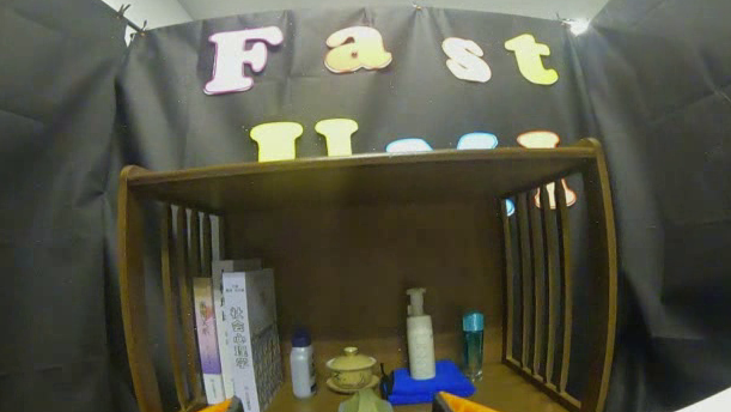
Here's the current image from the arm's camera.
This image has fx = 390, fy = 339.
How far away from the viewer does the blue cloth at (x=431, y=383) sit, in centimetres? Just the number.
55.0
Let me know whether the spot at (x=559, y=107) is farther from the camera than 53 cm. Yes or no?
Yes
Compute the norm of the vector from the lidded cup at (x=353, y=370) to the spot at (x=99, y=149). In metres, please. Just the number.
1.015
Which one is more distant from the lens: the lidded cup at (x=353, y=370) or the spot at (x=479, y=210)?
spot at (x=479, y=210)
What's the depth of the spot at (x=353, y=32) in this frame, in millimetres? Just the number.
1324
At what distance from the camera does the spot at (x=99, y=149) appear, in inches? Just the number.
38.3
